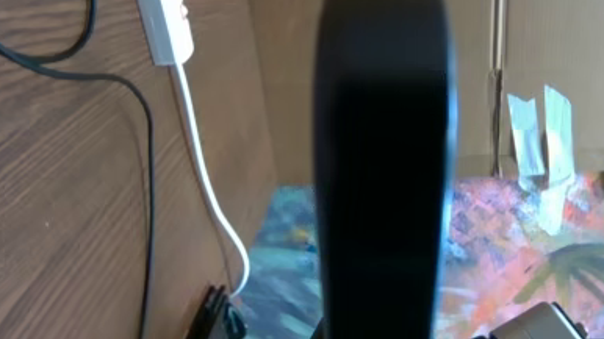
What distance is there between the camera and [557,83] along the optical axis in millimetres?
883

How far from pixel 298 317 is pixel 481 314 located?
430 mm

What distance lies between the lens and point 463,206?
40.51 inches

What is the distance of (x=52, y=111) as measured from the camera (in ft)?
1.298

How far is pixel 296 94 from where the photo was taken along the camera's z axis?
970mm

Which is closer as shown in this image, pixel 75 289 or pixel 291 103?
pixel 75 289

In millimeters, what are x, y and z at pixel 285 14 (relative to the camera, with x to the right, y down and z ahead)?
(-26, -274, 909)

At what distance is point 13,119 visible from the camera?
0.357 meters

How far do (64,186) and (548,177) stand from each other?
875mm

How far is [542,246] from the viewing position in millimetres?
1044

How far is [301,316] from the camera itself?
1197 mm

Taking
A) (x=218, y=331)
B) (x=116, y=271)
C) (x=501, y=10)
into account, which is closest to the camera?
(x=116, y=271)

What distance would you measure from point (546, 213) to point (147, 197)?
821 mm

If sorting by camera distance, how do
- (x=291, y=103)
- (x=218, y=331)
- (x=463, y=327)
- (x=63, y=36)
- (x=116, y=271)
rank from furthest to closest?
(x=463, y=327), (x=291, y=103), (x=218, y=331), (x=116, y=271), (x=63, y=36)

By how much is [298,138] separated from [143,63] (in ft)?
1.659

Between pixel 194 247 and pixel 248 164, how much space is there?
245mm

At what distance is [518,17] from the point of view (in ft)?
2.774

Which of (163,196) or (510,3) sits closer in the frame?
(163,196)

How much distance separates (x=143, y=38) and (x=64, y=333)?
0.281 m

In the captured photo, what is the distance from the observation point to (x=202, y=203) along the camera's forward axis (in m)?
0.658

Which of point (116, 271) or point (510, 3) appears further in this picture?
point (510, 3)

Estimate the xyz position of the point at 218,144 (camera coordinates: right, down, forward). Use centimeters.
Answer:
(-11.0, -3.4, 71.5)

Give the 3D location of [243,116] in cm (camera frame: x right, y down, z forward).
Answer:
(-9.0, -8.5, 83.3)
